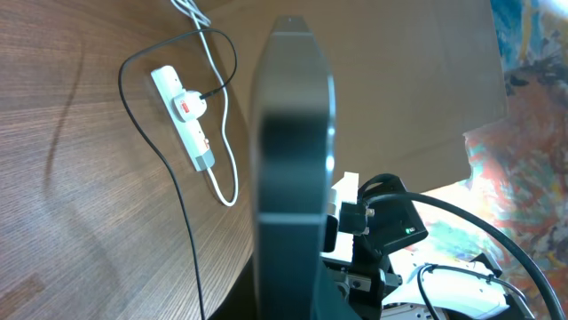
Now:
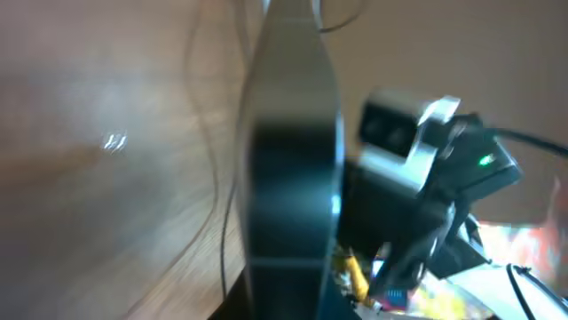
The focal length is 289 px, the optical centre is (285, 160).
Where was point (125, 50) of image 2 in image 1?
[14, 197]
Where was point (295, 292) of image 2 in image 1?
on the gripper
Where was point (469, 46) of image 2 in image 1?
[354, 51]
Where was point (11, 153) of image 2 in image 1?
out of view
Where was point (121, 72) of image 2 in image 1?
[15, 218]
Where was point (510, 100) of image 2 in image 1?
[404, 84]
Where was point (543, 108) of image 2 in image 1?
[431, 82]
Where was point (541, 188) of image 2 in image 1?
[457, 146]
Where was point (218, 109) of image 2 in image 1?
[134, 199]
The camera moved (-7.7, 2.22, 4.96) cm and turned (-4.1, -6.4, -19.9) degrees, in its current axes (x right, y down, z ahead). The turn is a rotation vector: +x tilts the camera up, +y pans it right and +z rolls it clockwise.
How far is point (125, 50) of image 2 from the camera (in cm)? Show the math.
In image 1: (14, 197)
Lens distortion: small
Corrected for the turn = (14, 197) rotated by (4.1, 6.4, 19.9) degrees = (74, 93)
Shift in x = 74 - 125 = -51 px
Pixels from centre = 74 - 285 = -211 px
Depth = (focal length * move right - pixels from centre * move ahead) / shift = (289 * (-7.7) - (-211) * 4.96) / (-51) = (-2225.3 - (-1046.56)) / (-51) = -1178.74 / (-51) = 23.1 cm
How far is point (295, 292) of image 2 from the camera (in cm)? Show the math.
In image 1: it moves with the camera, so can't triangulate
Depth by eye: about 5.6 cm
